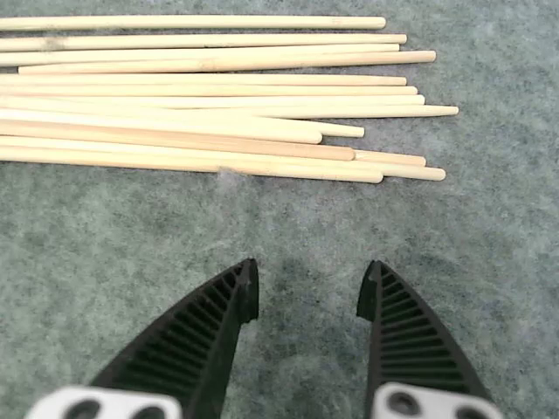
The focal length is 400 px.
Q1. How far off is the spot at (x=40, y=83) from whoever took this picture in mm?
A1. approximately 170 mm

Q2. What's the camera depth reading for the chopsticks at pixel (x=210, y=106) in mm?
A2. approximately 175 mm

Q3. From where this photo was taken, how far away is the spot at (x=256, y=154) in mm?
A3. approximately 170 mm

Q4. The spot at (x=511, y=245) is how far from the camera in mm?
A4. approximately 170 mm

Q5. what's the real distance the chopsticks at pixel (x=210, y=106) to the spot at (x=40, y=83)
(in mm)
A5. approximately 72 mm

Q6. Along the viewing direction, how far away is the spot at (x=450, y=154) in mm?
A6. approximately 182 mm

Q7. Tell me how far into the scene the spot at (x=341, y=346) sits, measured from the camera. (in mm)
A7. approximately 148 mm

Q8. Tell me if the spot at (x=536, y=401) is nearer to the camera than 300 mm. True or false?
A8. true

